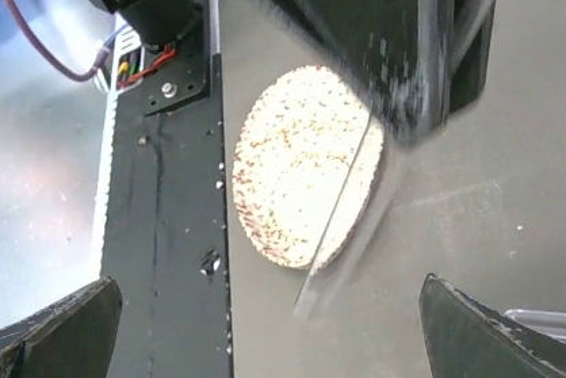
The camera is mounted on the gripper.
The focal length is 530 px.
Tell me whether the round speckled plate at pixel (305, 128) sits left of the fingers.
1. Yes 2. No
2.
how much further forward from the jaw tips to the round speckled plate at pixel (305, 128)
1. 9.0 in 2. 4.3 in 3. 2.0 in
1.
